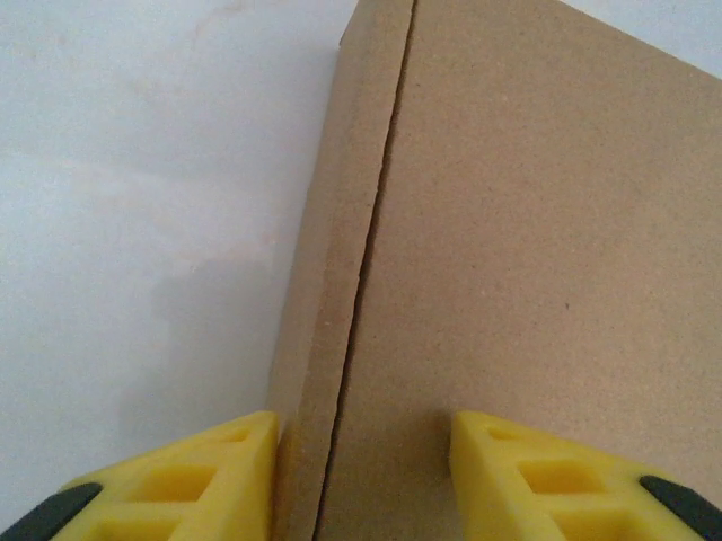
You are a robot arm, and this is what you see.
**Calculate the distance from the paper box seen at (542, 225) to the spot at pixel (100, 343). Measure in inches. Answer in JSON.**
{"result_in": 4.6}

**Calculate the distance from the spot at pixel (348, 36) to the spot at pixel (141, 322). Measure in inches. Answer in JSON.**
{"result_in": 3.9}

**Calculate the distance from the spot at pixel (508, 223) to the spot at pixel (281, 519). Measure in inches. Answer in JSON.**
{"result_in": 3.0}

